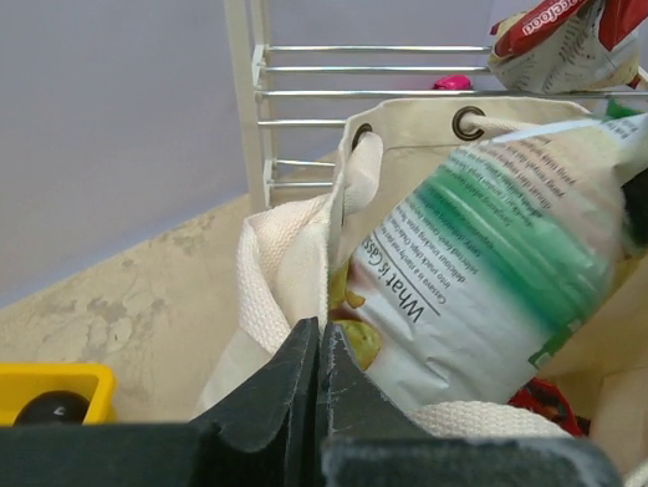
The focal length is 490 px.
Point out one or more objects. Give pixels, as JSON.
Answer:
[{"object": "rope handle", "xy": [254, 279]}]

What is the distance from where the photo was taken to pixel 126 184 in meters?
0.585

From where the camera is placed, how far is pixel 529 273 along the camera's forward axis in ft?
0.607

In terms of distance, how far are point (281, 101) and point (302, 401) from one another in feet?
2.005

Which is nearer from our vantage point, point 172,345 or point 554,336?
point 554,336

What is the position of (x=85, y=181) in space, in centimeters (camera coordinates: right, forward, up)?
(-26.5, 55.0, 6.9)

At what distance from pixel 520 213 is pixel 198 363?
397 millimetres

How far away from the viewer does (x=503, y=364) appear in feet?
0.642

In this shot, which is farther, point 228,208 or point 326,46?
point 228,208

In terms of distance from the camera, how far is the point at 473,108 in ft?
1.251

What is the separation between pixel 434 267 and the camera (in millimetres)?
199

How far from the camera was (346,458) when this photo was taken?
0.107ft

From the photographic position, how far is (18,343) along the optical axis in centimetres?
51.5

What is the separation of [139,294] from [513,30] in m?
0.464

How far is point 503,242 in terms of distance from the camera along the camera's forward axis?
187mm

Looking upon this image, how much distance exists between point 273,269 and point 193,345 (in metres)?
0.361

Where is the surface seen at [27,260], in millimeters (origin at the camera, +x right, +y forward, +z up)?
(-328, 550, -20)

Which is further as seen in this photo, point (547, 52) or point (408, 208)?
point (547, 52)
